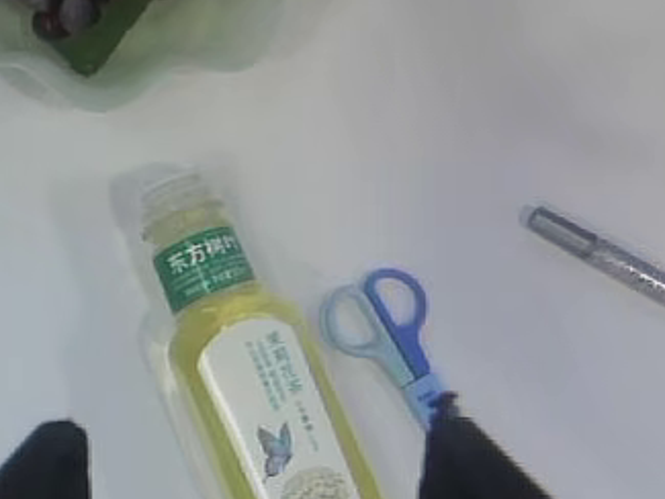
Query: Guess how far the spot at (x=385, y=109) is from the lens.
Result: 52.7 centimeters
Query: Guess how far the spot at (x=46, y=27) is from the lens.
Result: 47.4 centimeters
Query: Guess how far the spot at (x=176, y=35) is from the lens.
Result: 51.0 centimeters
Query: Guess how far the spot at (x=320, y=309) is from the lens.
Result: 49.3 centimeters
Query: Guess how far the spot at (x=371, y=21) is from the lens.
Result: 53.8 centimeters
Query: Guess how far the spot at (x=629, y=37) is from the lens.
Result: 56.2 centimeters
Query: Would the spot at (x=250, y=405) be more than 20 centimeters from the camera in this shot? Write 1 for yes and 0 for no.
Result: 1
Query: Distance between the spot at (x=385, y=109) and the spot at (x=250, y=405) please
Result: 18.7 centimeters
